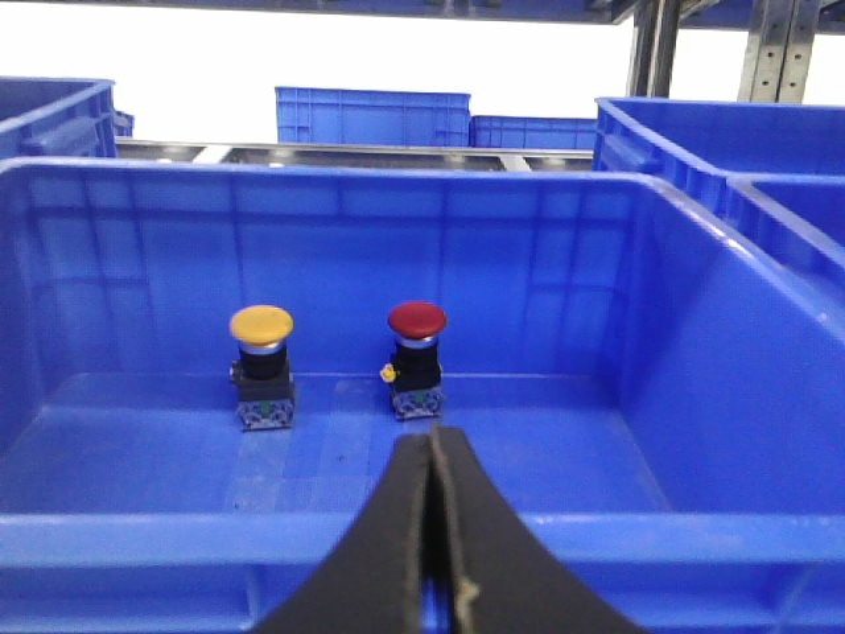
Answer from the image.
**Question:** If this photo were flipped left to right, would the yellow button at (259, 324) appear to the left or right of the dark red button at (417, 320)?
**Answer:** right

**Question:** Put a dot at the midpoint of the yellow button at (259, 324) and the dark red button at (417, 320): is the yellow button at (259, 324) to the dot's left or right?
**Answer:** left

